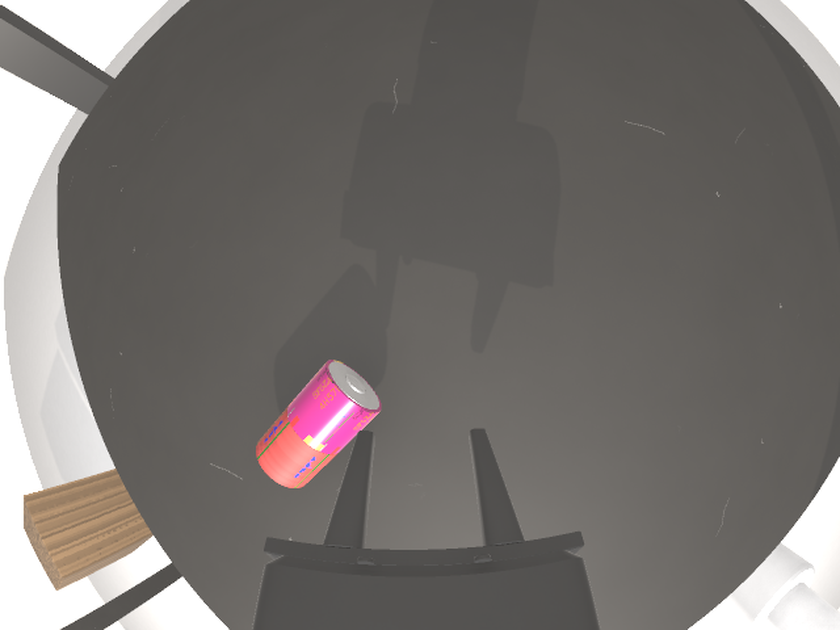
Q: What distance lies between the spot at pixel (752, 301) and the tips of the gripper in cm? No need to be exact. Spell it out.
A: Twenty-one centimetres
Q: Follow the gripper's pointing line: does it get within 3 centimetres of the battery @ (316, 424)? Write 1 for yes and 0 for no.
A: 0
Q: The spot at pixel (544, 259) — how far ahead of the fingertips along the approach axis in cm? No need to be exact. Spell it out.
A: Six centimetres
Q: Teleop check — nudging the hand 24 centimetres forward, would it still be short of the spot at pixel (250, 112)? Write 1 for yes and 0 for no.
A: 0
